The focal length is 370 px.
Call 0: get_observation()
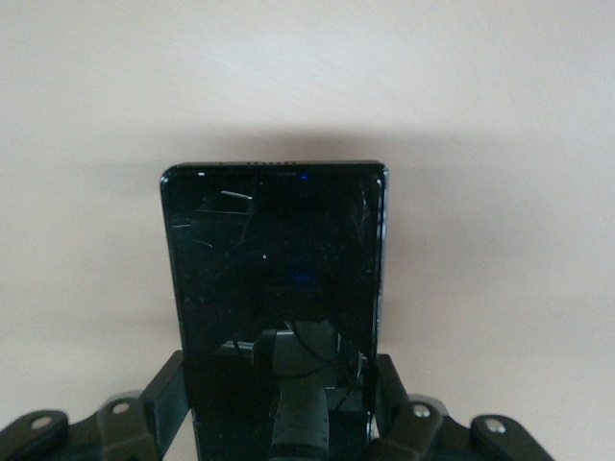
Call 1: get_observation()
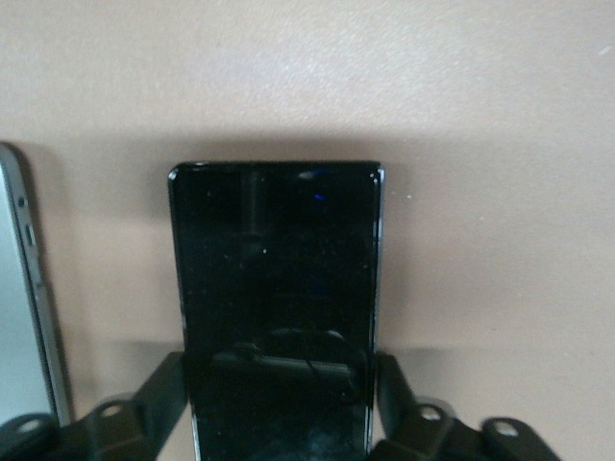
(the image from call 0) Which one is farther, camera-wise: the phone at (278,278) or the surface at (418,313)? the surface at (418,313)
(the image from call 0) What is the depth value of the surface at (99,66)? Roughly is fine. 0.16 m
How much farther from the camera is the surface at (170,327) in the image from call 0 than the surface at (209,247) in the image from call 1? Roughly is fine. 0.08 m
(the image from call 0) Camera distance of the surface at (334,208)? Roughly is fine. 0.11 m
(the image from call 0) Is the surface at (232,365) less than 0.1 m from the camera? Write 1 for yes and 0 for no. 0
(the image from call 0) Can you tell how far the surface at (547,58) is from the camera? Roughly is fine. 0.16 m
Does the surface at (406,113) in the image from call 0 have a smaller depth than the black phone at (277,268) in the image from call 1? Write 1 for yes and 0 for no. 0
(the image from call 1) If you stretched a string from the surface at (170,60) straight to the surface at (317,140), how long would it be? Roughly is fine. 0.05 m
